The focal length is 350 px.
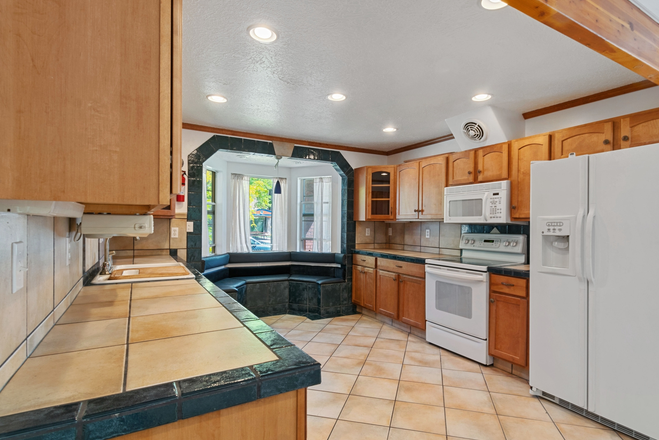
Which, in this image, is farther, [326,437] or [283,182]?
[283,182]

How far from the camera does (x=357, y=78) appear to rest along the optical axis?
2519mm

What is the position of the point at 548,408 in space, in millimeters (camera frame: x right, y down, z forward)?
(1441, 1239, 2168)

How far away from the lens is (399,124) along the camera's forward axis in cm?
361

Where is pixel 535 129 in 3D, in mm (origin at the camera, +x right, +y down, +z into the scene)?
(1884, -819, 3105)

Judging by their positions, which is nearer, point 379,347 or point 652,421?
point 652,421

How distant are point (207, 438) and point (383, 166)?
4.05 meters

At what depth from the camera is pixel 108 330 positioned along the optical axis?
107 cm

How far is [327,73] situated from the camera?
8.06ft

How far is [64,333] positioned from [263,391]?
2.35 ft

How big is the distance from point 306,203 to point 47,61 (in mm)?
5137

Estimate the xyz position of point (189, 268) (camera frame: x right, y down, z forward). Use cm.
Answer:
(-105, 37, 263)

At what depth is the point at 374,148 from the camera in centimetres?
482

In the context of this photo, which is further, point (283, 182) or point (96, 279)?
point (283, 182)

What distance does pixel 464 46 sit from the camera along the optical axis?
202cm

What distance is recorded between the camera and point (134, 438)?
647 millimetres

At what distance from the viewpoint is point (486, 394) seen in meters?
2.37

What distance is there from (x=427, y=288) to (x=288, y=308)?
201 cm

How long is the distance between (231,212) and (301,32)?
3.76m

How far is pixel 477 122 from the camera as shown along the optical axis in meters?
3.12

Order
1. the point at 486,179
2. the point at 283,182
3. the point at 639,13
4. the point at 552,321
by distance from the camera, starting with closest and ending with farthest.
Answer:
1. the point at 639,13
2. the point at 552,321
3. the point at 486,179
4. the point at 283,182

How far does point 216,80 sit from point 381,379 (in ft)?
8.45

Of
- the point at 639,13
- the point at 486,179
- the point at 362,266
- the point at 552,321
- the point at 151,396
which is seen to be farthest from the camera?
the point at 362,266
